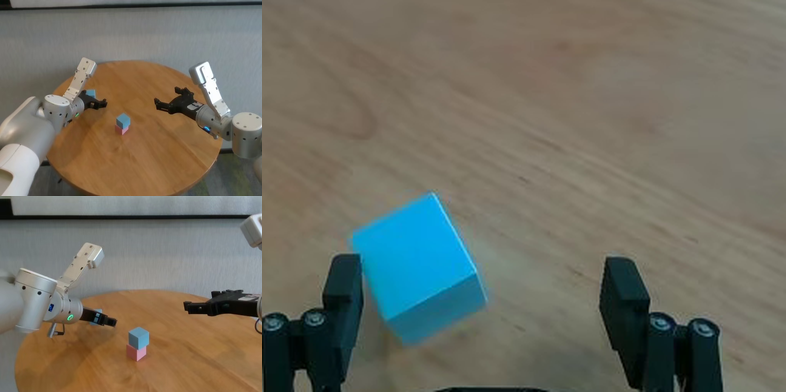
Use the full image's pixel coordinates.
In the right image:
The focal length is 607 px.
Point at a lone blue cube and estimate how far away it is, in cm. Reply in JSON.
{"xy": [416, 267], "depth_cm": 17.5}
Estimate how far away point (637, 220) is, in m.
0.204
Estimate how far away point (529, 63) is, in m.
0.248
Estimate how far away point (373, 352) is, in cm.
19.3
